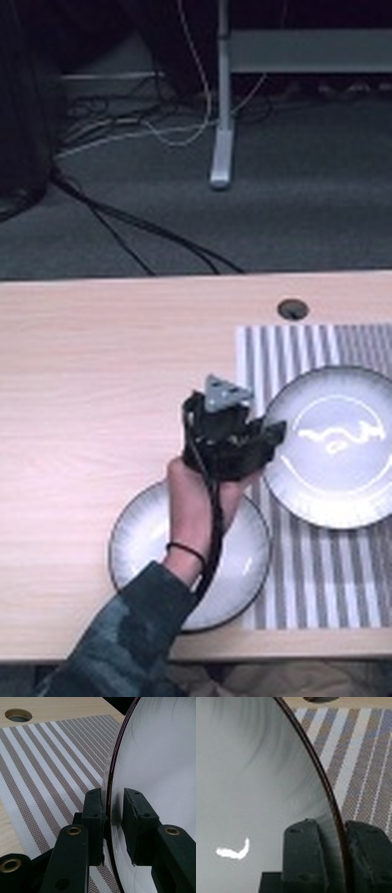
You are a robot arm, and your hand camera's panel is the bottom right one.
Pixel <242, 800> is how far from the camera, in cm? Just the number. 12.4
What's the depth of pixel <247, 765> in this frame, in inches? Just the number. 4.7
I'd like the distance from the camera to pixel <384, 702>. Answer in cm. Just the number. 39.5
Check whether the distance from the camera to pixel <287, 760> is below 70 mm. no
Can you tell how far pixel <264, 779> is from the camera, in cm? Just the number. 11.6
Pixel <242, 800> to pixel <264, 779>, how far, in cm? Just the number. 1.3
